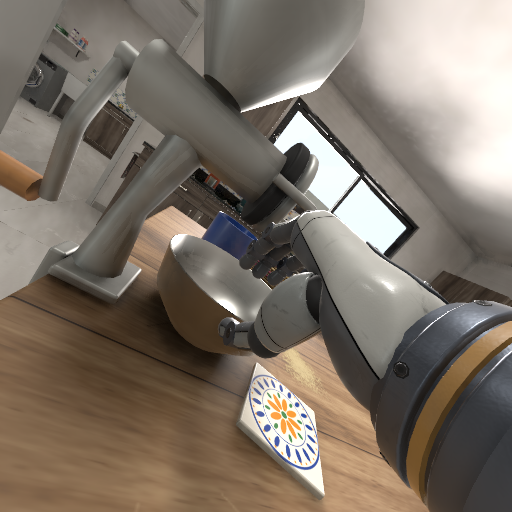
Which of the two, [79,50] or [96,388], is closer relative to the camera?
[96,388]

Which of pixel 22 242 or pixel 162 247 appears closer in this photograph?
pixel 162 247

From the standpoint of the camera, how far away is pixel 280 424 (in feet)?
0.77

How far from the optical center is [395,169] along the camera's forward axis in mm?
2706

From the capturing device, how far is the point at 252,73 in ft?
0.62

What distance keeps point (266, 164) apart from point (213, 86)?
9.2 cm

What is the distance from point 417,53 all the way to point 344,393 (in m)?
2.18

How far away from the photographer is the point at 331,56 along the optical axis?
19.0 cm

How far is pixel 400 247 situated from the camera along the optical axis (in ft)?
10.17

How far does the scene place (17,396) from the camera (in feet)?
0.42

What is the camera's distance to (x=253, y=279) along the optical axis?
1.257 ft

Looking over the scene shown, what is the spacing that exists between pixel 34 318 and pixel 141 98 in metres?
0.20

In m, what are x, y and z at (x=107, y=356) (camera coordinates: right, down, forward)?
(-0.121, 0.082, 0.182)

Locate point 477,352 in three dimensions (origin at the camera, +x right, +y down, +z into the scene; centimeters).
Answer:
(4.9, 2.2, 5.0)

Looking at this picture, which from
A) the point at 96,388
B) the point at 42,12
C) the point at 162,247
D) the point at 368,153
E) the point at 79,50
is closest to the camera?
the point at 96,388

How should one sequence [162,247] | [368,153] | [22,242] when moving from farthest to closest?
[368,153], [22,242], [162,247]

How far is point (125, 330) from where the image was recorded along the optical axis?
215mm

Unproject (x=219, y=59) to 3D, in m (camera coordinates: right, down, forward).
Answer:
(-0.031, -0.165, 0.187)

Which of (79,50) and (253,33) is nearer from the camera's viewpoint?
(253,33)

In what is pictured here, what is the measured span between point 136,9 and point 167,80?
6.30 metres

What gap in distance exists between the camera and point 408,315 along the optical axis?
0.07 metres

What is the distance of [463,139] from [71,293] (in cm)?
267.6

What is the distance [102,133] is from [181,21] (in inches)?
92.62
